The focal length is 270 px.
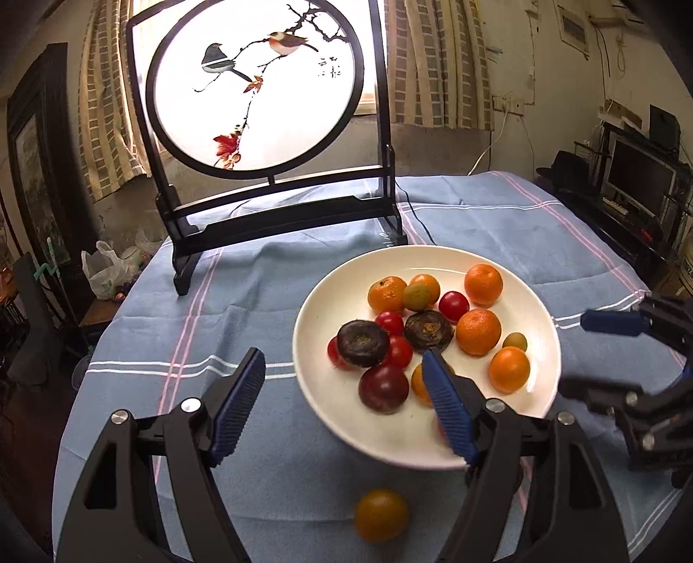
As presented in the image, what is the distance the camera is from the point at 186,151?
11.32 inches

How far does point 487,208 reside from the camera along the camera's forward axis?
1.531 feet

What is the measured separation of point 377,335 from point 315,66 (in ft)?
1.116

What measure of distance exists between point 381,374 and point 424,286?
0.102 m

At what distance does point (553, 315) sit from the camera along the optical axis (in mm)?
250

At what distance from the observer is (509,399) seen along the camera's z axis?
0.598 feet

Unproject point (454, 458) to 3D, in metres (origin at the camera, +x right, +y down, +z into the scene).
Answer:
(0.075, 0.117, 0.141)

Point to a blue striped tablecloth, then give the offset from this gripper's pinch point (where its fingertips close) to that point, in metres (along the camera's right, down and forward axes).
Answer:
(497,216), offset (0.298, -0.167, 0.307)

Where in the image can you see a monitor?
[640,177]

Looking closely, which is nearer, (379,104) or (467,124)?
(379,104)

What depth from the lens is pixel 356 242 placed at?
408 mm

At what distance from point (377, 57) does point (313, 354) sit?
1.219ft

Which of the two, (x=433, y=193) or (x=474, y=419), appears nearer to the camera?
(x=474, y=419)

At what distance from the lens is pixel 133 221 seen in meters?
0.983

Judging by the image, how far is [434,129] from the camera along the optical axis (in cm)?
92.2

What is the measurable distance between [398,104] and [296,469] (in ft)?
3.252

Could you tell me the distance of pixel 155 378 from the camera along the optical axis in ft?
0.762

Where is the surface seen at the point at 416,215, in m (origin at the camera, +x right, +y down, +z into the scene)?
(0.135, -0.126, 0.460)

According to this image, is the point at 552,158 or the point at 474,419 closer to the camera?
the point at 474,419

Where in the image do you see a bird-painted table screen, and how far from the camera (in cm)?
[256,87], 26.4 cm
